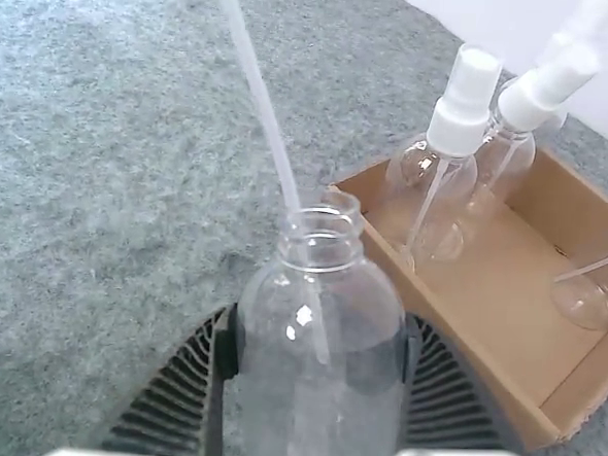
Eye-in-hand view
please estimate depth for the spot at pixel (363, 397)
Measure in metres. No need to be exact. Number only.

0.12

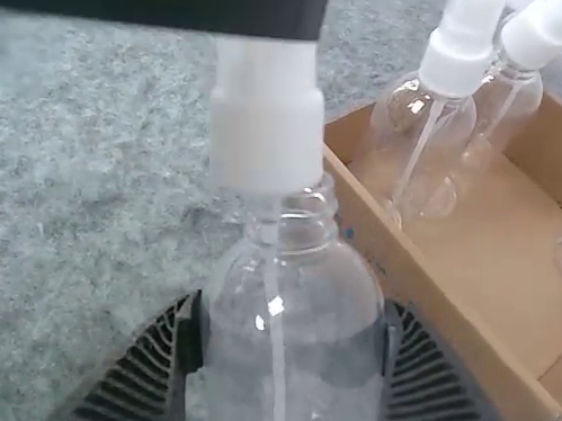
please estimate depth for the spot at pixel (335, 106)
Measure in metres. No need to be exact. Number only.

0.35

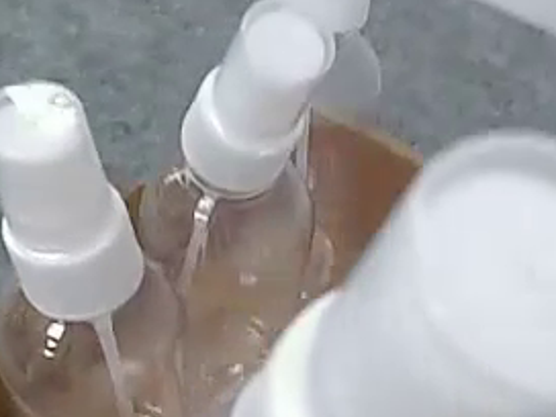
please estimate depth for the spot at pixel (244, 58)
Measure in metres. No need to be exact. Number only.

0.18

